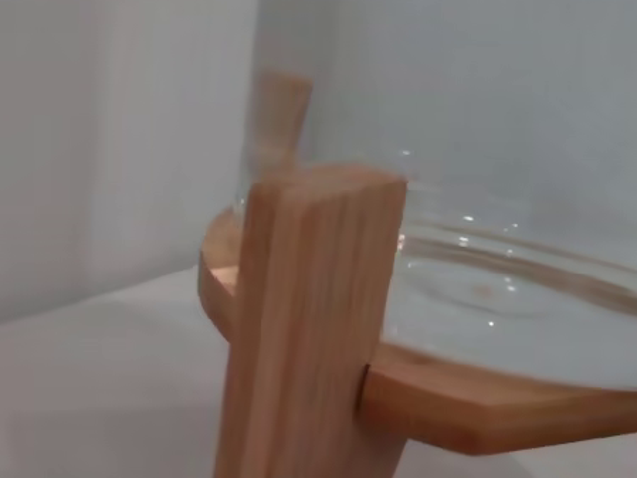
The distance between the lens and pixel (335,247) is 15.6 centimeters.
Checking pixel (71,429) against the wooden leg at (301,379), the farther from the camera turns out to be pixel (71,429).
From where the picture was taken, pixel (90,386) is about 35.4 centimeters away.
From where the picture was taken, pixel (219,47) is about 45.9 centimeters away.
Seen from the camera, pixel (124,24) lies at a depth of 40.6 centimeters.
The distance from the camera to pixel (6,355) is 36.8 centimeters.
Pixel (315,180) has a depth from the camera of 15.5 centimeters.
